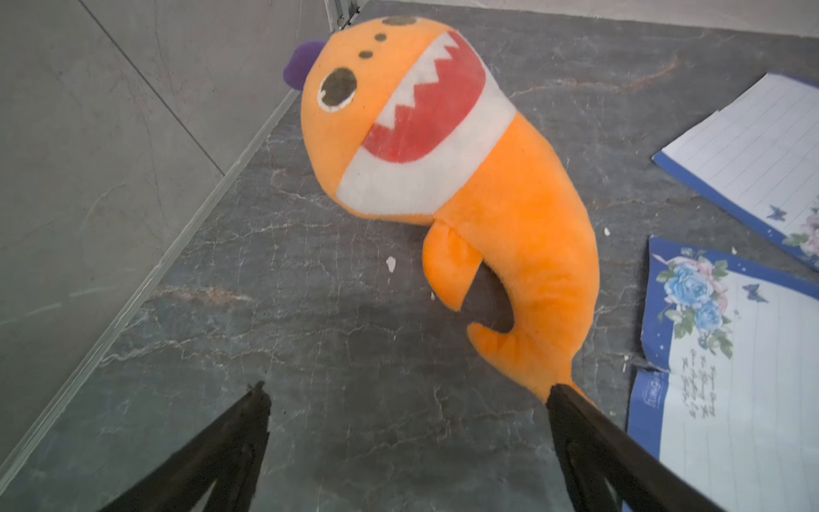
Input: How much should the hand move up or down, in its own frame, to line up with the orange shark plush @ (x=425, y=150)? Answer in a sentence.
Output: Move the gripper 6.4 centimetres up.
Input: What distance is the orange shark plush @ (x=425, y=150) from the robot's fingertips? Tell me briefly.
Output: About 10.2 centimetres.
